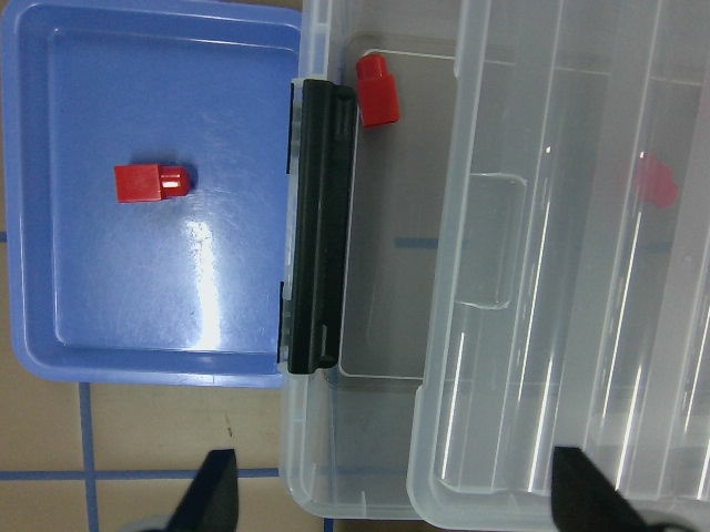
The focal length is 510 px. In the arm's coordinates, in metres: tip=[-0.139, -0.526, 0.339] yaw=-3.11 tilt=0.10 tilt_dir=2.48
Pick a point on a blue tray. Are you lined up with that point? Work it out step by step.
Blue tray: at (131, 293)
Where the gripper would land: (345, 271)
Gap right in the picture ≈ -0.200 m
Gap up in the picture ≈ -0.017 m
Picture right, in the arm's axes = (cos(yaw), sin(yaw)) = (cos(-3.11), sin(-3.11)) = (-1.000, -0.032)
Picture up, in the arm's axes = (-sin(yaw), cos(yaw)) = (0.032, -1.000)
Move = gap right × picture right + gap up × picture up = -0.200 × (-1.000, -0.032) + (-0.017) × (0.032, -1.000) = (0.199, 0.023) m
New position = tip + move = (-0.139, -0.526) + (0.199, 0.023) = (0.060, -0.503) m
Length of the move = √(0.199² + 0.023²) = 0.200 m
Lined up (within 0.02 m)? 0.200 ≥ 0.02, so no
